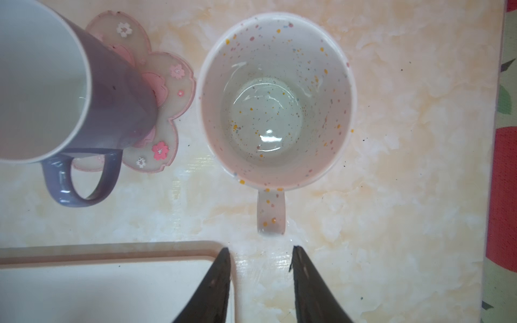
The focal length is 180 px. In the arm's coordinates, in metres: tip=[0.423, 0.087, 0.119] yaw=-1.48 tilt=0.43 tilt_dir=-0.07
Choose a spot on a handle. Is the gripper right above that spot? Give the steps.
Handle: pixel (270, 200)
Spot straight below the gripper: (253, 200)
Error right in the picture: about 0.007 m
Error up in the picture: about 0.024 m
Picture right, in the arm's axes = (cos(yaw), sin(yaw)) = (cos(-1.48), sin(-1.48)) = (0.091, -0.996)
Picture up, in the arm's axes = (-sin(yaw), cos(yaw)) = (0.996, 0.091)
Move = error right * picture right + error up * picture up = 0.007 * (0.091, -0.996) + 0.024 * (0.996, 0.091) = (0.025, -0.005) m
Goal = tip + move = (0.423, 0.087) + (0.025, -0.005) = (0.448, 0.082) m
Length of the move = sqrt(0.025^2 + (-0.005)^2) = 0.025 m
Lined up (within 0.02 m)? 0.025 >= 0.02, so no
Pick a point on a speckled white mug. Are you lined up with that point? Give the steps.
Speckled white mug: pixel (277, 92)
Spot straight below the gripper: (253, 200)
Error right in the picture: about 0.025 m
Error up in the picture: about 0.111 m
Picture right, in the arm's axes = (cos(yaw), sin(yaw)) = (cos(-1.48), sin(-1.48)) = (0.091, -0.996)
Picture up, in the arm's axes = (-sin(yaw), cos(yaw)) = (0.996, 0.091)
Move = error right * picture right + error up * picture up = 0.025 * (0.091, -0.996) + 0.111 * (0.996, 0.091) = (0.113, -0.015) m
Goal = tip + move = (0.423, 0.087) + (0.113, -0.015) = (0.536, 0.072) m
Length of the move = sqrt(0.113^2 + (-0.015)^2) = 0.114 m
Lined up (within 0.02 m)? 0.114 >= 0.02, so no
